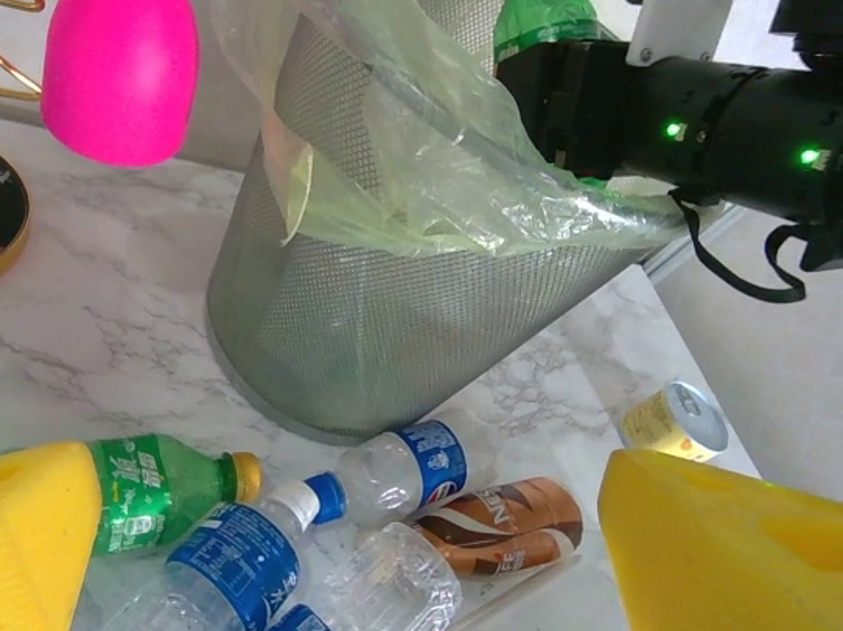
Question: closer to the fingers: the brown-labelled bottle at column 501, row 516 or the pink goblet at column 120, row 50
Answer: Closer one's the pink goblet.

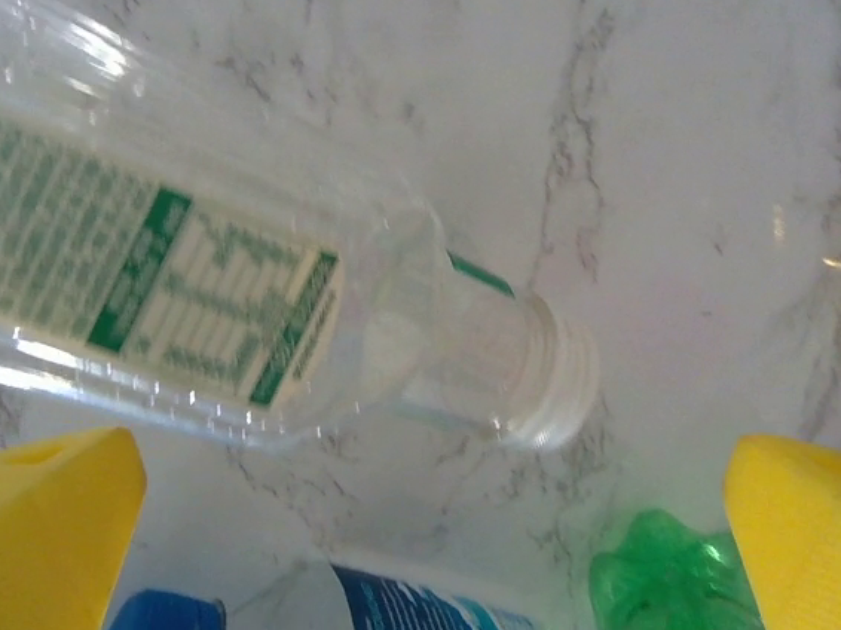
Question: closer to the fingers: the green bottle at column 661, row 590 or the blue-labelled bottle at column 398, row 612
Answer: Closer one's the blue-labelled bottle.

